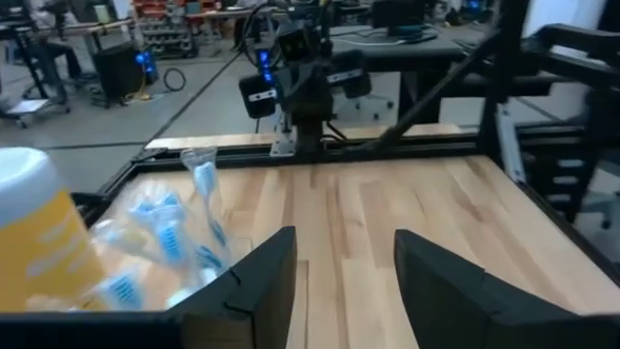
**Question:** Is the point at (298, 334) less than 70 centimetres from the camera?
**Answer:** Yes.

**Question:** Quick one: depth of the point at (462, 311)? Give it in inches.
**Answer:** 2.6 inches.

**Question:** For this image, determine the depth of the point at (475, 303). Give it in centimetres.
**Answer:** 6.1 centimetres.

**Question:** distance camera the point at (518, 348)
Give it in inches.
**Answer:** 2.0 inches.

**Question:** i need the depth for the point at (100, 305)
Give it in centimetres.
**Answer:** 28.9 centimetres.

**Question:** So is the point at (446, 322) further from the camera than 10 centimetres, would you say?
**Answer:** No.

